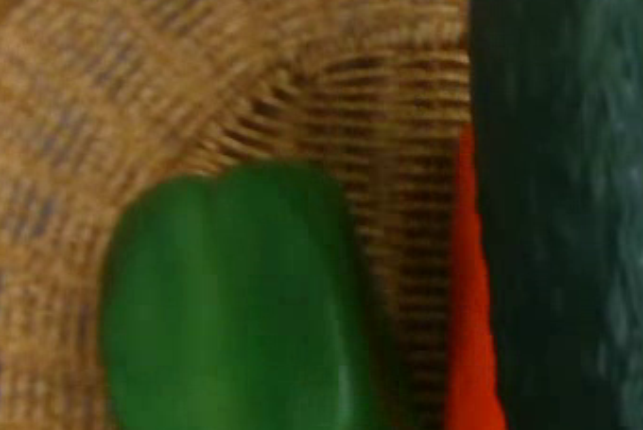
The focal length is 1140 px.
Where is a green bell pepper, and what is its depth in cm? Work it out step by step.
Location: (246, 347)
Endpoints: (106, 390), (391, 327)
Size in the image = √((391 − 106)² + (390 − 327)²) = 292 px
Actual size ≈ 7.0 cm
Depth = focal length × actual size / size in the image = 1140 × 7.0 / 292 = 27.3 cm
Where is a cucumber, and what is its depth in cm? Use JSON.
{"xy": [600, 260], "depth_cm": 14.1}
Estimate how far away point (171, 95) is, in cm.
30.5
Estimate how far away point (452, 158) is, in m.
0.307
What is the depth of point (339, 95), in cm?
31.1
